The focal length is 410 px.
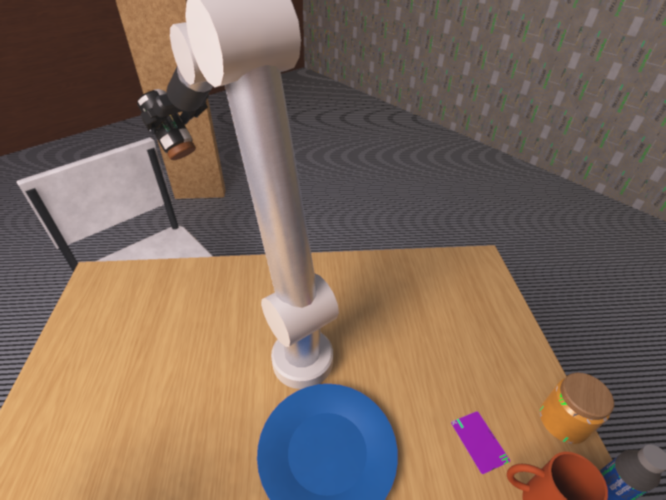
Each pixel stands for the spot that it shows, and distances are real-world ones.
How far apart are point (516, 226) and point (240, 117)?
7.659 feet

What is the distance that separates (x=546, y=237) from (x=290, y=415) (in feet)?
7.18

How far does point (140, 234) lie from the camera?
2.33m

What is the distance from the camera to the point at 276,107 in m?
0.46

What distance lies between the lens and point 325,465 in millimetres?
618

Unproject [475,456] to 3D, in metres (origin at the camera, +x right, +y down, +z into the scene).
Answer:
(0.222, 0.321, 0.635)

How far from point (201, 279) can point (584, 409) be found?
29.21 inches

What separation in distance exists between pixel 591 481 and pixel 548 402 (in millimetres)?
131

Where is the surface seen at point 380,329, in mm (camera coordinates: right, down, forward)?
(95, 157, 808)

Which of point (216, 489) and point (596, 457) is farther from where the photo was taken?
point (596, 457)

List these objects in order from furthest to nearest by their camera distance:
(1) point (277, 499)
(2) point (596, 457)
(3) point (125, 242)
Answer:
1. (3) point (125, 242)
2. (2) point (596, 457)
3. (1) point (277, 499)

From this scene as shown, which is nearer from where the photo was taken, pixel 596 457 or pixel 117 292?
pixel 596 457

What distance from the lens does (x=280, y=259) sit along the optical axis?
1.827ft

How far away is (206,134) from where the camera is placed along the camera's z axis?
2311mm

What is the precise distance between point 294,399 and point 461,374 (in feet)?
1.00

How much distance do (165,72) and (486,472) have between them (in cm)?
219.0

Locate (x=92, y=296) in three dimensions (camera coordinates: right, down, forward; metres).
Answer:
(-0.504, 0.097, 0.856)

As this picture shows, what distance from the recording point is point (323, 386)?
0.70m

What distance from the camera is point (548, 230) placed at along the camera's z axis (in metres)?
2.43

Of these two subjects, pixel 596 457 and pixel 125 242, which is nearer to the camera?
pixel 596 457

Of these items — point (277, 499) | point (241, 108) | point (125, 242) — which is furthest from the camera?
point (125, 242)

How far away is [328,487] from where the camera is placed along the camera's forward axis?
0.60m

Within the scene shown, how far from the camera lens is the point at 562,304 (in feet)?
6.61
